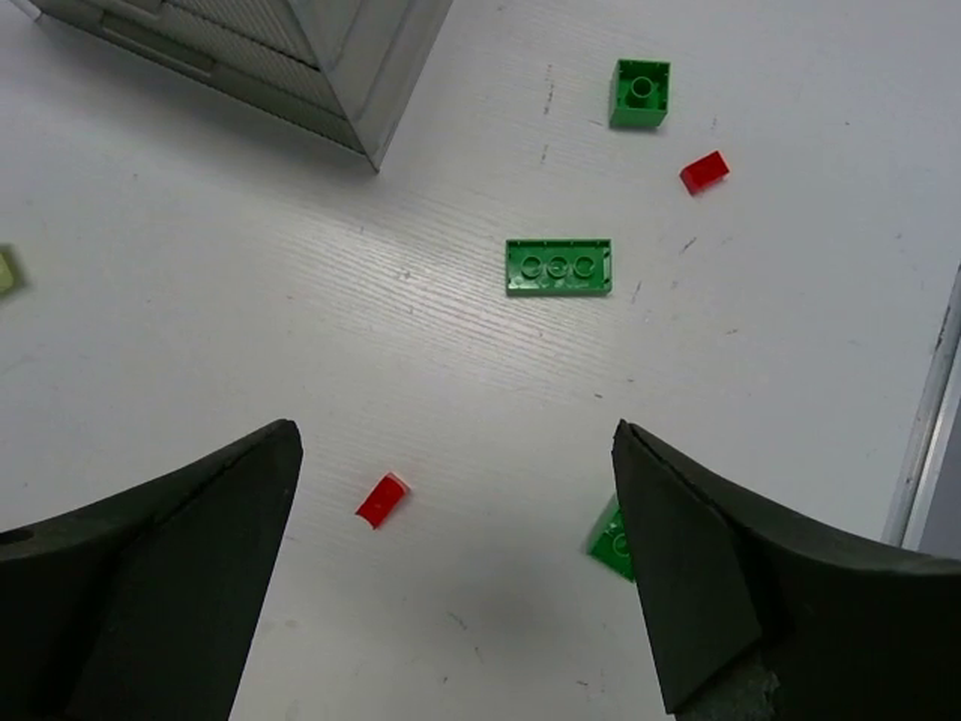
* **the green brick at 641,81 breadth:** 35mm.
